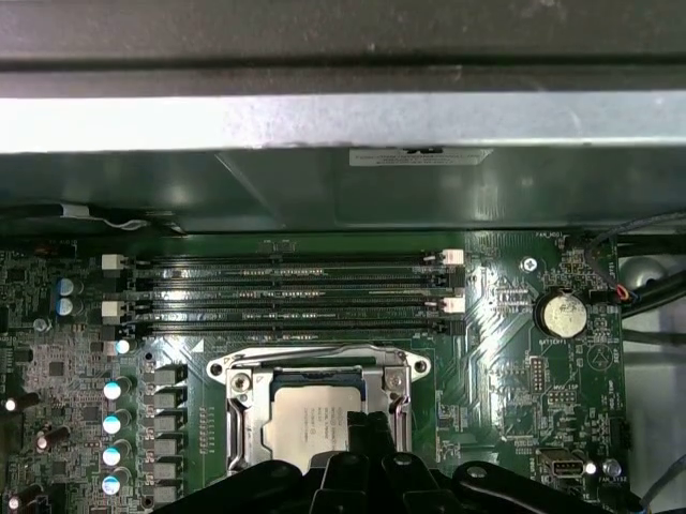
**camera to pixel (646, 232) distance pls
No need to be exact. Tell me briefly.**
The z-distance from the camera to pixel (646, 232) is 216 millimeters.

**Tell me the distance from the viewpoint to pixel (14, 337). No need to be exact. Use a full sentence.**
The distance from the camera to pixel (14, 337) comes out to 196 millimeters.

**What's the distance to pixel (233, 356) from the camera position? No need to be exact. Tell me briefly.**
Pixel (233, 356) is at a depth of 196 millimeters.

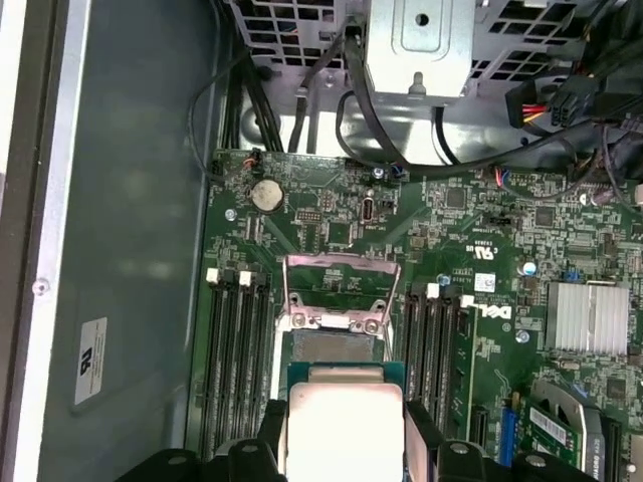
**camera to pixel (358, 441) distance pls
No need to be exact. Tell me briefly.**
The z-distance from the camera to pixel (358, 441) is 144 millimeters.

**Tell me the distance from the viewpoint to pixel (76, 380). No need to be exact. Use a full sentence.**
The distance from the camera to pixel (76, 380) comes out to 141 millimeters.

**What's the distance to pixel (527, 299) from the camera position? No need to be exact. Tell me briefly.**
Pixel (527, 299) is at a depth of 253 millimeters.

